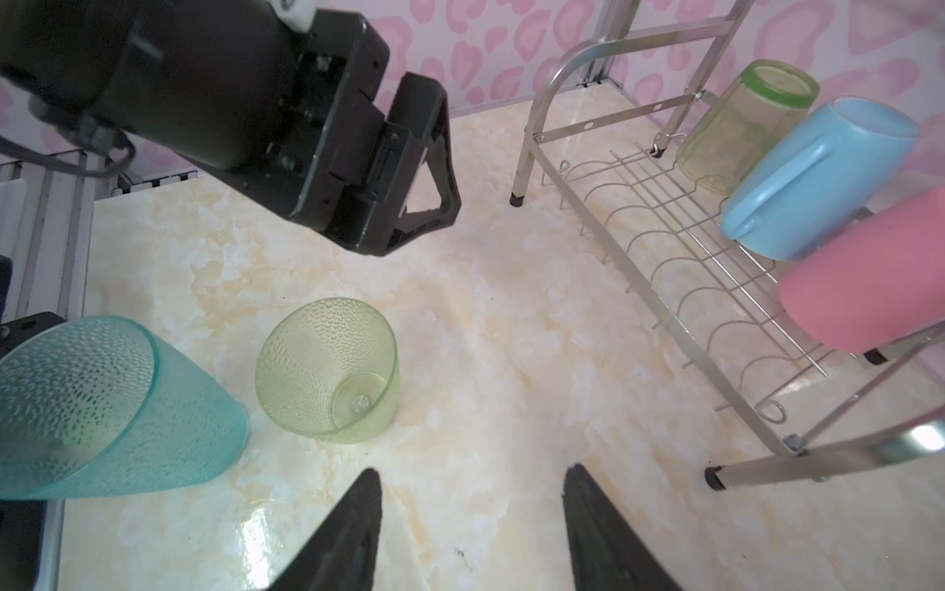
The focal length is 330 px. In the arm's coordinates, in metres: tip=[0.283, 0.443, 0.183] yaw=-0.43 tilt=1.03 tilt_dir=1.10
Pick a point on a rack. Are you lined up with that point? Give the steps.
Rack: pixel (657, 230)
Where the gripper would land if it went straight down: (452, 506)
Error right in the image ≈ 0.236 m
Error up in the image ≈ 0.259 m
Image right, in the arm's axes = (cos(yaw), sin(yaw)) = (cos(-0.43), sin(-0.43)) = (0.909, -0.417)
Image up, in the arm's axes = (-sin(yaw), cos(yaw)) = (0.417, 0.909)
Move = error right * image right + error up * image up = 0.236 * (0.909, -0.417) + 0.259 * (0.417, 0.909) = (0.323, 0.137) m
New position = tip + move = (0.283, 0.443) + (0.323, 0.137) = (0.606, 0.580) m
Length of the move = sqrt(0.323^2 + 0.137^2) = 0.351 m
Lined up (within 0.02 m)? 0.351 >= 0.02, so no
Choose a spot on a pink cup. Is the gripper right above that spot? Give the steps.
Pink cup: pixel (844, 286)
Where the gripper would land if it went straight down: (452, 506)
Error right in the image ≈ 0.283 m
Error up in the image ≈ 0.124 m
Image right, in the arm's axes = (cos(yaw), sin(yaw)) = (cos(-0.43), sin(-0.43)) = (0.909, -0.417)
Image up, in the arm's axes = (-sin(yaw), cos(yaw)) = (0.417, 0.909)
Move = error right * image right + error up * image up = 0.283 * (0.909, -0.417) + 0.124 * (0.417, 0.909) = (0.309, -0.005) m
New position = tip + move = (0.283, 0.443) + (0.309, -0.005) = (0.592, 0.438) m
Length of the move = sqrt(0.309^2 + (-0.005)^2) = 0.309 m
Lined up (within 0.02 m)? 0.309 >= 0.02, so no
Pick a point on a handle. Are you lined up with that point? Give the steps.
Handle: pixel (740, 220)
Where the gripper would land if it went straight down: (452, 506)
Error right in the image ≈ 0.236 m
Error up in the image ≈ 0.188 m
Image right, in the arm's axes = (cos(yaw), sin(yaw)) = (cos(-0.43), sin(-0.43)) = (0.909, -0.417)
Image up, in the arm's axes = (-sin(yaw), cos(yaw)) = (0.417, 0.909)
Move = error right * image right + error up * image up = 0.236 * (0.909, -0.417) + 0.188 * (0.417, 0.909) = (0.293, 0.072) m
New position = tip + move = (0.283, 0.443) + (0.293, 0.072) = (0.576, 0.515) m
Length of the move = sqrt(0.293^2 + 0.072^2) = 0.302 m
Lined up (within 0.02 m)? 0.302 >= 0.02, so no
